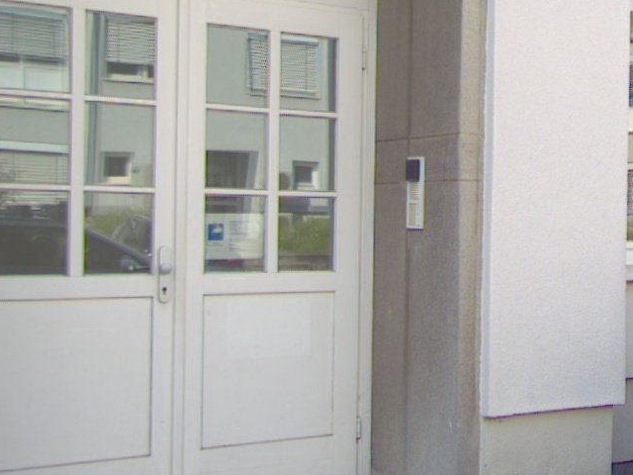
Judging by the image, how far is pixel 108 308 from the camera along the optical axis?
4629 millimetres

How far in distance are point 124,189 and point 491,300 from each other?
5.70 ft

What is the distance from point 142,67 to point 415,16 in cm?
128

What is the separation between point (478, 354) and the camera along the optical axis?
4363 millimetres

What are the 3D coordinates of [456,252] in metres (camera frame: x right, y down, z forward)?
(0.64, 0.07, 4.39)

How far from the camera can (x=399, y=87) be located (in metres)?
4.79

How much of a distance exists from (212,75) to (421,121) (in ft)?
15.0

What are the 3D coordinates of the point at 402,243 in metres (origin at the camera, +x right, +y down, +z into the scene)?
(0.42, 0.03, 4.75)

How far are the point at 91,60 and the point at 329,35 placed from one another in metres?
3.96

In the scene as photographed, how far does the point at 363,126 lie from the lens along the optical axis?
5.07 metres

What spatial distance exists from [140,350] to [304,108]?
1.34 metres

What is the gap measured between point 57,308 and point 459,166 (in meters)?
1.86

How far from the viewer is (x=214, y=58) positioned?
8.83m

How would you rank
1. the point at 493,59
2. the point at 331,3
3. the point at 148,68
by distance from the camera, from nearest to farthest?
the point at 493,59 → the point at 148,68 → the point at 331,3

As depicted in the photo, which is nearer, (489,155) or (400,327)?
(489,155)

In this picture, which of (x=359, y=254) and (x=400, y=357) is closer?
(x=400, y=357)

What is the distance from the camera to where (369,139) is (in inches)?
198

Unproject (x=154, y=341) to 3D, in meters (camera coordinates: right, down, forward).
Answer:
(-0.72, 0.46, 4.70)

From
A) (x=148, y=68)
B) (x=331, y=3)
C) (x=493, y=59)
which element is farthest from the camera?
(x=331, y=3)

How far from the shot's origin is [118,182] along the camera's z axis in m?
4.64

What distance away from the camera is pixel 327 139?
16.3 ft

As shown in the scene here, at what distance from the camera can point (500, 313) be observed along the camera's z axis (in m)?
4.40

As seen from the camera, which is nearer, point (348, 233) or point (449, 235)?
point (449, 235)
